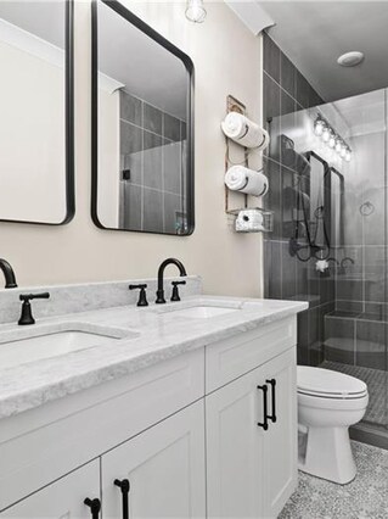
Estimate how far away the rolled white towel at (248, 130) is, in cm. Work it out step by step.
Edge pixels: (223, 118), (267, 145)
True size ~ 29.4 cm
Apparent size = sqrt((267 - 223)**2 + (145 - 118)**2) = 52 px
Focal length ~ 370 px
Distance from the camera = focal length * true size / apparent size = 370 * 29.4 / 52 = 209.2 cm
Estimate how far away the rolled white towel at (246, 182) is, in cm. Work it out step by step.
Edge pixels: (224, 175), (269, 186)
True size ~ 26.2 cm
Apparent size = sqrt((269 - 224)**2 + (186 - 175)**2) = 46 px
Distance from the camera = focal length * true size / apparent size = 370 * 26.2 / 46 = 210.7 cm
